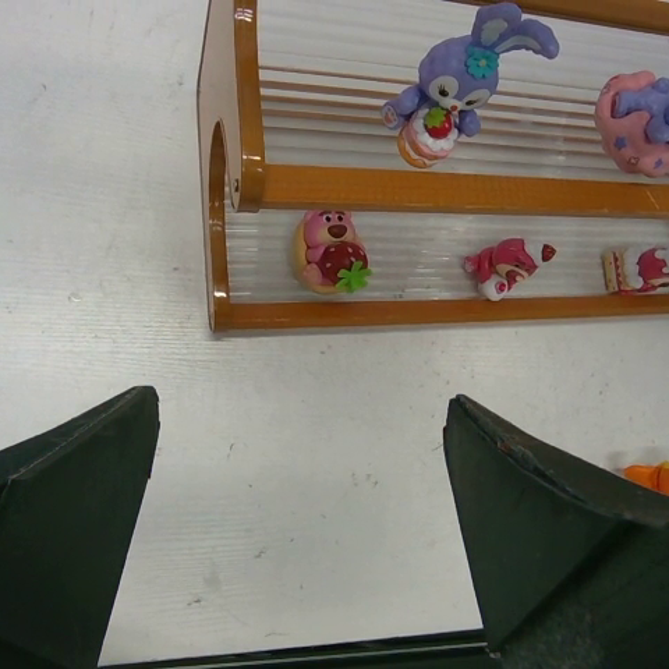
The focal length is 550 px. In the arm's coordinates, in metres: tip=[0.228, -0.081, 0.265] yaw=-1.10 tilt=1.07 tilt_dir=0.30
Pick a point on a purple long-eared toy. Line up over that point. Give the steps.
Purple long-eared toy: pixel (457, 70)
Spot straight below the gripper: (208, 417)
Error right in the image ~ 0.081 m
Error up in the image ~ 0.147 m
Image right, in the arm's axes = (cos(yaw), sin(yaw)) = (cos(-1.10), sin(-1.10)) = (0.454, -0.891)
Image up, in the arm's axes = (-sin(yaw), cos(yaw)) = (0.891, 0.454)
Move = error right * image right + error up * image up = 0.081 * (0.454, -0.891) + 0.147 * (0.891, 0.454) = (0.168, -0.005) m
Target = tip + move = (0.228, -0.081) + (0.168, -0.005) = (0.396, -0.086) m
Length of the move = sqrt(0.168**2 + (-0.005)**2) = 0.168 m
Lined up to begin with (within 0.02 m)? 0.168 >= 0.02, so no
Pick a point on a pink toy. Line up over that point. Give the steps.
Pink toy: pixel (508, 264)
Spot straight below the gripper: (208, 417)
Error right in the image ~ 0.215 m
Error up in the image ~ 0.118 m
Image right, in the arm's axes = (cos(yaw), sin(yaw)) = (cos(-1.10), sin(-1.10)) = (0.454, -0.891)
Image up, in the arm's axes = (-sin(yaw), cos(yaw)) = (0.891, 0.454)
Move = error right * image right + error up * image up = 0.215 * (0.454, -0.891) + 0.118 * (0.891, 0.454) = (0.203, -0.138) m
Target = tip + move = (0.228, -0.081) + (0.203, -0.138) = (0.431, -0.219) m
Length of the move = sqrt(0.203**2 + (-0.138)**2) = 0.245 m
Lined up to begin with (within 0.02 m)? 0.245 >= 0.02, so no
